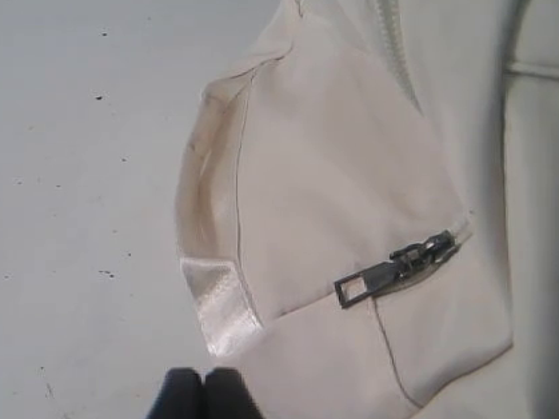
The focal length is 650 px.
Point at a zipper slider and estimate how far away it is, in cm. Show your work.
Pixel: (388, 276)
Opposite edges: (337, 298), (456, 243)
Apparent size = √((456 - 337)² + (298 - 243)²) = 131 px
Physical size ≈ 3.8 cm
Distance from the camera = focal length · physical size / apparent size = 650 · 3.8 / 131 = 18.9 cm
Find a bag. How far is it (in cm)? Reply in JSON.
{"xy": [400, 191], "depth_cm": 21.5}
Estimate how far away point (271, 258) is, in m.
0.234
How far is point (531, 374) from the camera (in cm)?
14.4
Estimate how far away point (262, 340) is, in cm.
22.7
